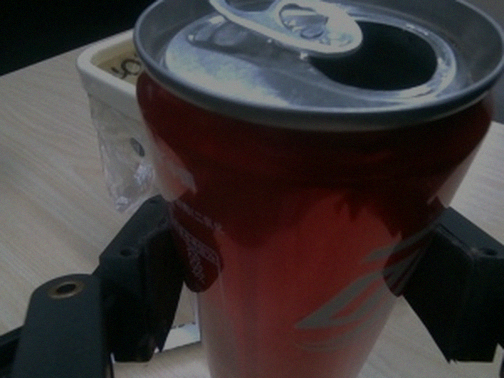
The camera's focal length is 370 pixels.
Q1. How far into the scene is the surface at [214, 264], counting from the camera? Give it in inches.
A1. It's roughly 2.7 inches from the lens.

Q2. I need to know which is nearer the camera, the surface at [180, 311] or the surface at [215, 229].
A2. Looks like the surface at [215, 229].

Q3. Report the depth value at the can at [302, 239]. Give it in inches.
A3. I'd say 2.2 inches.

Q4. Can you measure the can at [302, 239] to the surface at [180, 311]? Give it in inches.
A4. ~9.1 inches

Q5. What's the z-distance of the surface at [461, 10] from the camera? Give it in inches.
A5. 2.7 inches, roughly.

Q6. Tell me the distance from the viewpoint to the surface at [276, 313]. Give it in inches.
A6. The camera is 2.8 inches from the surface at [276, 313].

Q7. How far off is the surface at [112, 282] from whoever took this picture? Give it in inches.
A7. 2.7 inches from the camera.

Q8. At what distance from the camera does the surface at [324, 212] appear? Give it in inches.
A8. Estimated at 2.1 inches.

